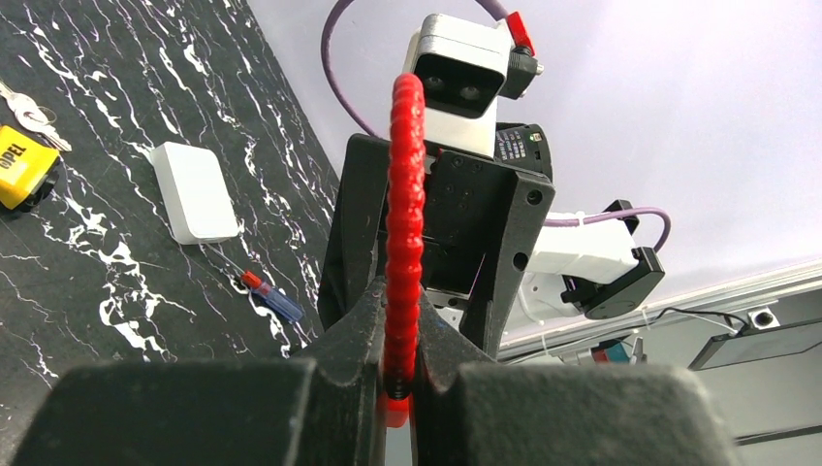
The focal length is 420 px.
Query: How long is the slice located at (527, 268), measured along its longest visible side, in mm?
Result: I can't spot any slice.
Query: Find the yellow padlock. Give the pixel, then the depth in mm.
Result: (19, 165), 284 millimeters
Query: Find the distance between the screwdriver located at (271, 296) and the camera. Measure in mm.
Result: About 506 millimeters.
